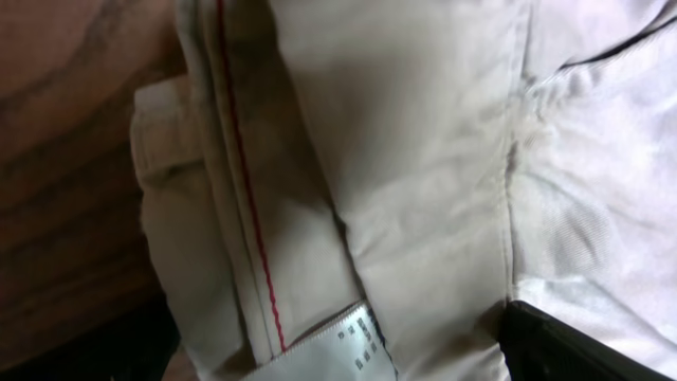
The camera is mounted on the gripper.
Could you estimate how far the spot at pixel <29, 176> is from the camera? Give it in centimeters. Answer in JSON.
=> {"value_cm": 8.4}
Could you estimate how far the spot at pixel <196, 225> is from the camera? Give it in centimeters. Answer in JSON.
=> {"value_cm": 8.3}
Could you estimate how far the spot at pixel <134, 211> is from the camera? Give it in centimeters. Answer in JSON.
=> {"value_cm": 9.0}
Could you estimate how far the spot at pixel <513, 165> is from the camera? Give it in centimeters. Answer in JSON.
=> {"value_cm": 10.5}
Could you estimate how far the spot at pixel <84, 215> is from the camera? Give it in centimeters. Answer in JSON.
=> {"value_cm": 8.8}
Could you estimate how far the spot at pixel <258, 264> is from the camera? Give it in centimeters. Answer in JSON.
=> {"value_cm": 8.5}
